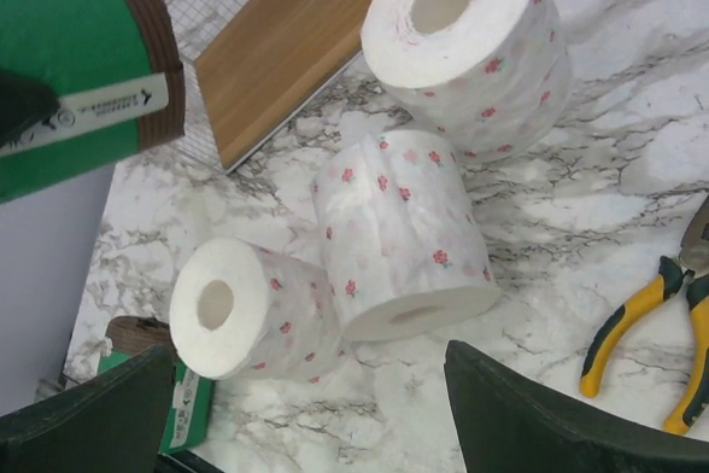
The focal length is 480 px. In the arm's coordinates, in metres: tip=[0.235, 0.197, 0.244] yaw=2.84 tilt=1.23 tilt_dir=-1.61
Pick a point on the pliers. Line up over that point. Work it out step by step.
Pliers: pixel (689, 268)
Where the gripper would land: (514, 390)
Gap right in the image ≈ 0.111 m
Gap up in the image ≈ 0.064 m
Image right, in the arm's axes = (cos(yaw), sin(yaw)) = (cos(2.84), sin(2.84)) = (-0.955, 0.297)
Image up, in the arm's axes = (-sin(yaw), cos(yaw)) = (-0.297, -0.955)
Move = gap right * image right + gap up * image up = 0.111 * (-0.955, 0.297) + 0.064 * (-0.297, -0.955) = (-0.125, -0.028) m
New position = tip + move = (0.235, 0.197) + (-0.125, -0.028) = (0.110, 0.169) m
Length of the move = sqrt((-0.125)^2 + (-0.028)^2) = 0.128 m
Lined up to begin with (within 0.02 m)? 0.128 >= 0.02, so no
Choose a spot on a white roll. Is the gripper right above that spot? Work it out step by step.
White roll: pixel (480, 69)
Where the gripper would land: (514, 390)
Gap right in the image ≈ 0.033 m (measured parallel to the ground, though from here the point appears left of the landing spot)
Gap up in the image ≈ 0.173 m
Image right, in the arm's axes = (cos(yaw), sin(yaw)) = (cos(2.84), sin(2.84)) = (-0.955, 0.297)
Image up, in the arm's axes = (-sin(yaw), cos(yaw)) = (-0.297, -0.955)
Move = gap right * image right + gap up * image up = 0.033 * (-0.955, 0.297) + 0.173 * (-0.297, -0.955) = (-0.083, -0.155) m
New position = tip + move = (0.235, 0.197) + (-0.083, -0.155) = (0.152, 0.042) m
Length of the move = sqrt((-0.083)^2 + (-0.155)^2) = 0.176 m
Lined up (within 0.02 m)? 0.176 >= 0.02, so no
